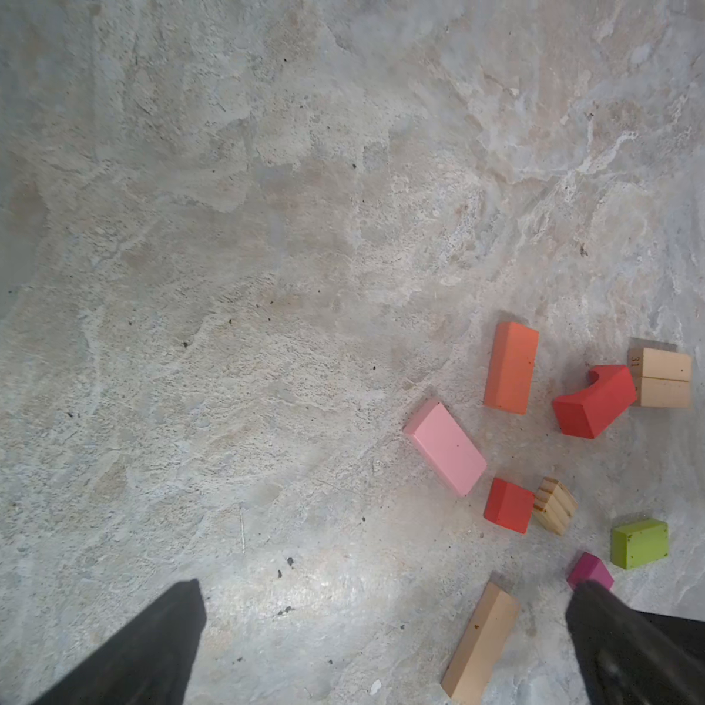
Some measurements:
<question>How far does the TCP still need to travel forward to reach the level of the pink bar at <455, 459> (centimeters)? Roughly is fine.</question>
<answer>Roughly 15 cm ahead of the tips.</answer>
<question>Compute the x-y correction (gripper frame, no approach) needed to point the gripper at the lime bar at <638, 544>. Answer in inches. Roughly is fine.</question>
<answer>It's 9 in right and 8 in down.</answer>
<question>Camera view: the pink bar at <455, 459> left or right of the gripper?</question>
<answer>Hmm, right.</answer>
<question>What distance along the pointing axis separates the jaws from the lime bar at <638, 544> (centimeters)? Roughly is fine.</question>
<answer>Still 19 cm.</answer>
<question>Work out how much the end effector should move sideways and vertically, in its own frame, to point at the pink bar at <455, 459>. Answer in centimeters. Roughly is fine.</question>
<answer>Shift 5 cm right and 8 cm down.</answer>
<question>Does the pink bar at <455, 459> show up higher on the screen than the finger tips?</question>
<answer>Yes.</answer>
